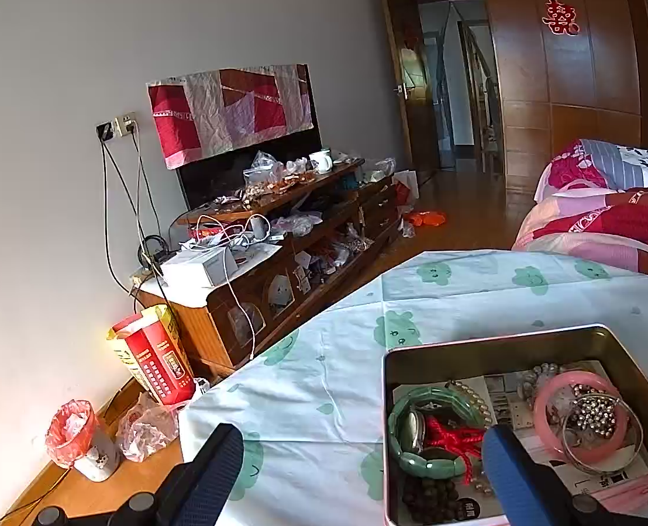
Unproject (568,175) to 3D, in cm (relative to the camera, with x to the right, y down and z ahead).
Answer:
(89.1, -37.5, 110.0)

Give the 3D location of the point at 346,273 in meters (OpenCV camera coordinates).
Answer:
(0.105, 0.048, 1.691)

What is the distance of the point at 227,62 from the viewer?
151.6 centimetres

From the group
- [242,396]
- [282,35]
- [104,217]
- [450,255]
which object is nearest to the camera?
[242,396]

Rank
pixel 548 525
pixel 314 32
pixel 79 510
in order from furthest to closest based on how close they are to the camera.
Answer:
pixel 314 32 → pixel 79 510 → pixel 548 525

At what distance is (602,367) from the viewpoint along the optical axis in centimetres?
23.5

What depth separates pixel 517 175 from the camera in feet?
8.95

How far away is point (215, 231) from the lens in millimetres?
1355

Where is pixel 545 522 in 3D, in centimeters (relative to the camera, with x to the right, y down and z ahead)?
(4.8, 5.5, 5.2)

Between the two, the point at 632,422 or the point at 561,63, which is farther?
the point at 561,63

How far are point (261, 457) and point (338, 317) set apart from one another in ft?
0.62

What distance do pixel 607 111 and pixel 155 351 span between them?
128.58 inches

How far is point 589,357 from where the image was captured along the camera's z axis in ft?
0.82

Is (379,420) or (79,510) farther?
(79,510)

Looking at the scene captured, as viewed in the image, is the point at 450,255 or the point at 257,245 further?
the point at 257,245

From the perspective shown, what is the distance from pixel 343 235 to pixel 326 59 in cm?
126.2

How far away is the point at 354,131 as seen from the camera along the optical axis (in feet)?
7.86

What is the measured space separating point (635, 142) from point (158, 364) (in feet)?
11.09

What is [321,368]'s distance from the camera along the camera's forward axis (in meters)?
0.32

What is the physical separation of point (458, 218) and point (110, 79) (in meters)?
2.26

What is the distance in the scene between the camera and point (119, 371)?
4.035 feet

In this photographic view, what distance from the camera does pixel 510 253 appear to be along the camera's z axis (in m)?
0.46

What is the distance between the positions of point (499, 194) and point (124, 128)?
290.9 centimetres
